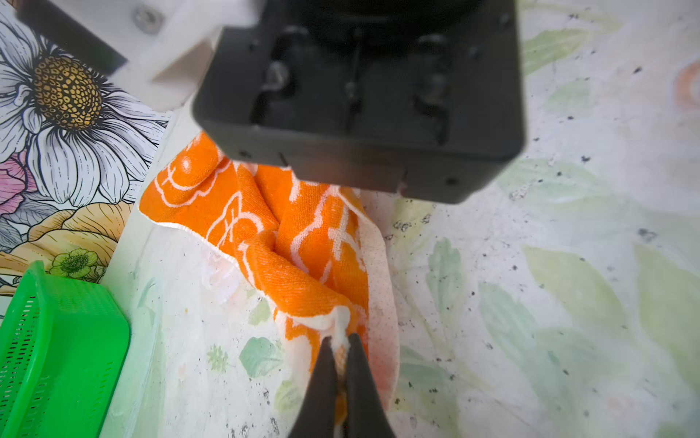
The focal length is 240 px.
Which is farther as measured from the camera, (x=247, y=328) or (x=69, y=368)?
(x=69, y=368)

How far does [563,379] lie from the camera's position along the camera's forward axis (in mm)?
114

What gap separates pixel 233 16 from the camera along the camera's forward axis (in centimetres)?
5.5

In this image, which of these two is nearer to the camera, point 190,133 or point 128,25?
point 128,25

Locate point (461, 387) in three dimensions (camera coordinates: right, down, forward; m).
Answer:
(0.066, 0.090, 0.134)

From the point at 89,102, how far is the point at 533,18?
61.1 centimetres

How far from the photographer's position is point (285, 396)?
0.193 m

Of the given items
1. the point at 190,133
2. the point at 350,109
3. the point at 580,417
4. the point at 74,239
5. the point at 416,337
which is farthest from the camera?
the point at 74,239

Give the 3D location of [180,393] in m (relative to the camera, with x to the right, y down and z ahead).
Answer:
(-0.174, 0.185, 0.265)

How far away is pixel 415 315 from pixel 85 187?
0.599 metres

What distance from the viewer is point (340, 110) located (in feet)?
0.157

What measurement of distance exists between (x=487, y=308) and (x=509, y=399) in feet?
0.131

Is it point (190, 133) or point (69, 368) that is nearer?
point (69, 368)

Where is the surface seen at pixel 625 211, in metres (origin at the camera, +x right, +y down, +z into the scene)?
(0.133, 0.001, 0.115)

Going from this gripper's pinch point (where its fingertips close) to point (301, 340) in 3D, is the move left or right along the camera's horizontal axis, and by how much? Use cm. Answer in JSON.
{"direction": "left", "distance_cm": 2.1}

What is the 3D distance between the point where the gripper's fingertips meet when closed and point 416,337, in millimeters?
78

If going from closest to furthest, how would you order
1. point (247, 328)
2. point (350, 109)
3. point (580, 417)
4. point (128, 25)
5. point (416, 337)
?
point (350, 109)
point (128, 25)
point (580, 417)
point (416, 337)
point (247, 328)

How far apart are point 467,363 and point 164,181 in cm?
36.3

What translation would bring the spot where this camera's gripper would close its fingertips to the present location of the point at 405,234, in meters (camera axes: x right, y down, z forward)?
(0.045, -0.036, 0.076)

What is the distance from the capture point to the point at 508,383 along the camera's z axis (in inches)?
4.88

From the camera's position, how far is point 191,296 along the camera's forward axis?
29.7cm

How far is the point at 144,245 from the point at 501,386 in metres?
0.493

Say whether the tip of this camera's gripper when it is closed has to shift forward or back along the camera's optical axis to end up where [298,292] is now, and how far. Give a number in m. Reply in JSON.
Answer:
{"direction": "forward", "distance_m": 0.040}

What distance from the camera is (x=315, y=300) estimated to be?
0.413 feet

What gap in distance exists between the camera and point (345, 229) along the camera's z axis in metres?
0.151

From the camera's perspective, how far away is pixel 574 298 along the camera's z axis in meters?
0.118

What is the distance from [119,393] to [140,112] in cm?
43.7
